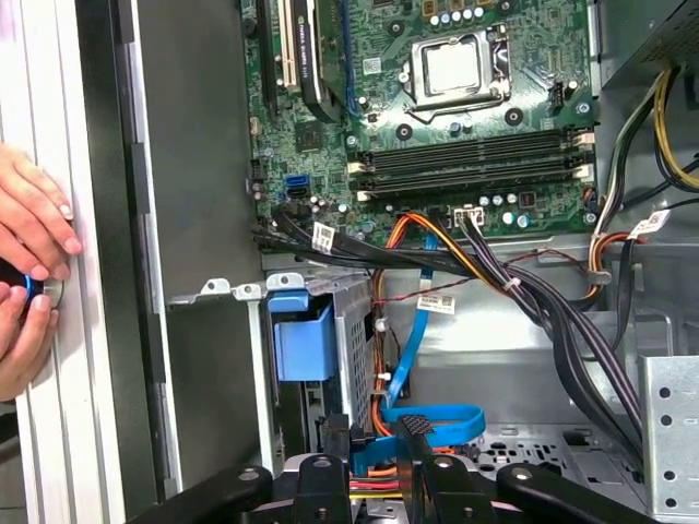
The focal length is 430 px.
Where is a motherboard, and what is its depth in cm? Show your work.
Pixel: (448, 109)
Endpoints: (250, 122), (594, 122)
Span in the image = 594 − 250 = 344 px
Physical span ≈ 24.6 cm
Depth = focal length × physical span ÷ span in the image = 430 × 24.6 ÷ 344 = 30.8 cm
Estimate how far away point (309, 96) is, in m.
0.260
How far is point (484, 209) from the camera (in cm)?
30.0
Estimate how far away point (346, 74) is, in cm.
31.0
